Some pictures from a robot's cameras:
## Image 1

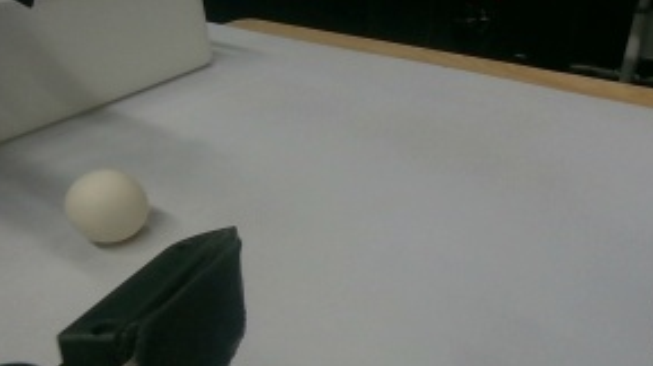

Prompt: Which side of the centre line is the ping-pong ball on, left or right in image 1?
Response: left

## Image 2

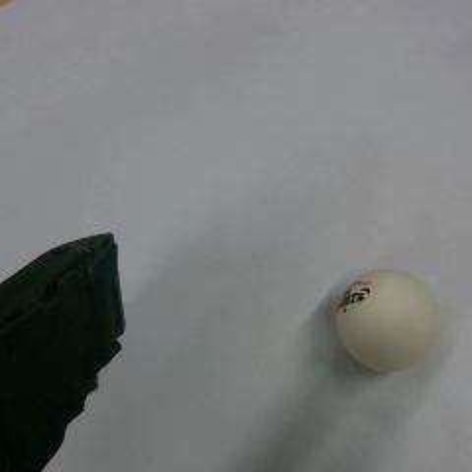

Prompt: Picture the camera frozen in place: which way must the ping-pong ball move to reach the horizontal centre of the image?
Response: left

